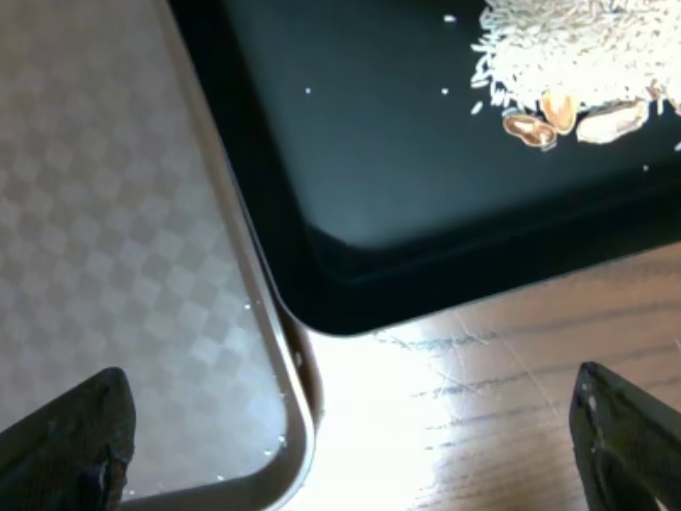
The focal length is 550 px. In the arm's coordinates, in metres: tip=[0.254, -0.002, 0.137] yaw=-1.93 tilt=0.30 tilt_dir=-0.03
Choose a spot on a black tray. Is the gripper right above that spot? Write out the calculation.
Black tray: pixel (416, 216)
Where the gripper would land: (376, 245)
Gap right in the picture ≈ 0.018 m
Gap up in the picture ≈ 0.013 m
Picture right, in the arm's axes = (cos(yaw), sin(yaw)) = (cos(-1.93), sin(-1.93)) = (-0.352, -0.936)
Picture up, in the arm's axes = (-sin(yaw), cos(yaw)) = (0.936, -0.352)
Move = gap right × picture right + gap up × picture up = 0.018 × (-0.352, -0.936) + 0.013 × (0.936, -0.352) = (0.006, -0.021) m
Target = tip + move = (0.254, -0.002) + (0.006, -0.021) = (0.260, -0.023) m
Distance to move = √(0.006² + (-0.021)²) = 0.022 m
Lined up (within 0.02 m)? 0.022 ≥ 0.02, so no
